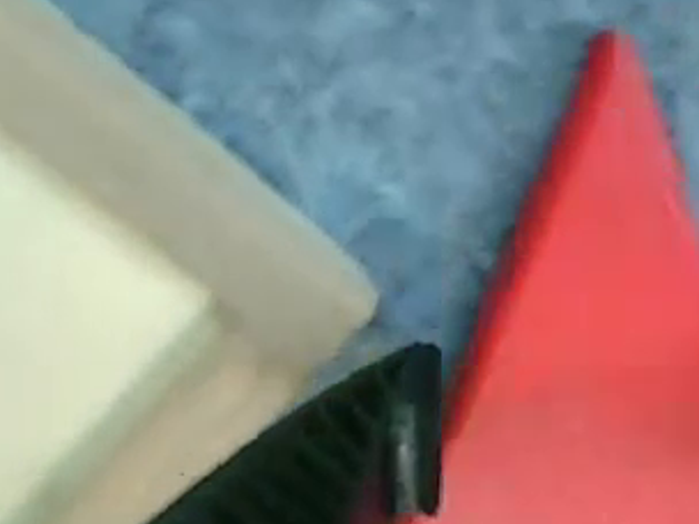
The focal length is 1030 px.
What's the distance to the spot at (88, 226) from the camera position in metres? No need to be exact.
0.12 m
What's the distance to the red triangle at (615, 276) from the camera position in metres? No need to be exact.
0.11 m
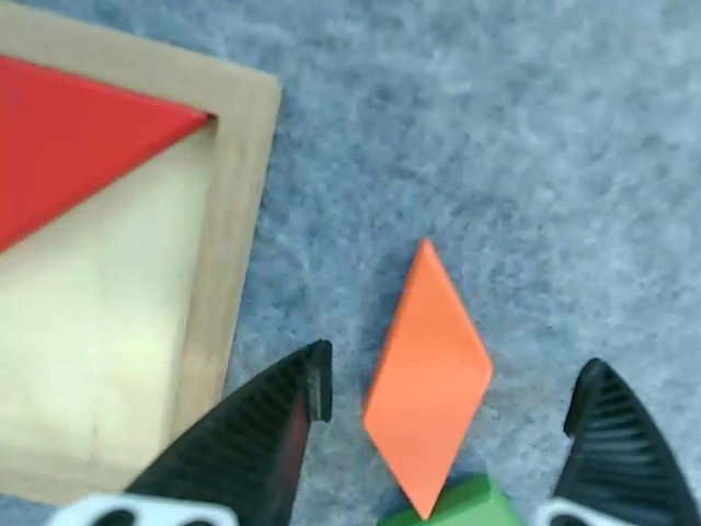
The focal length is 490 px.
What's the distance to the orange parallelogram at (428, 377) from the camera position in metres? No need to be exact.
0.12 m
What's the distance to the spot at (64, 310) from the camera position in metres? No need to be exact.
0.12 m
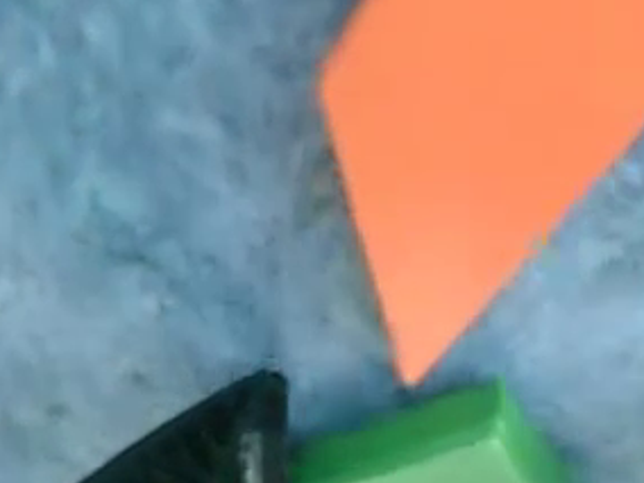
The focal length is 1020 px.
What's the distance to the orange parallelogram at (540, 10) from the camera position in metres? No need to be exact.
0.08 m
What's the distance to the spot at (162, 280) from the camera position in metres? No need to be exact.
0.11 m
